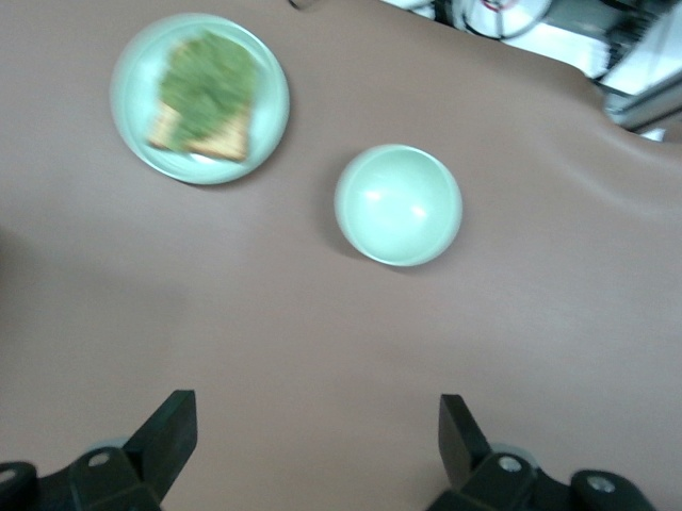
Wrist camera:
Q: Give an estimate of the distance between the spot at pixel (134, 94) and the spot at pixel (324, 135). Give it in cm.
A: 23.2 centimetres
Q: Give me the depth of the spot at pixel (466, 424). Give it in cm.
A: 12.6 centimetres
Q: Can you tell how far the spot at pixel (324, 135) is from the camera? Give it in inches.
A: 20.3 inches
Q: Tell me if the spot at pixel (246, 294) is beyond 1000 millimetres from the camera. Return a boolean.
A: False
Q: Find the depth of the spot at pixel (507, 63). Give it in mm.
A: 526 millimetres
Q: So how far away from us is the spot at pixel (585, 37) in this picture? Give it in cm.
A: 52.3 centimetres
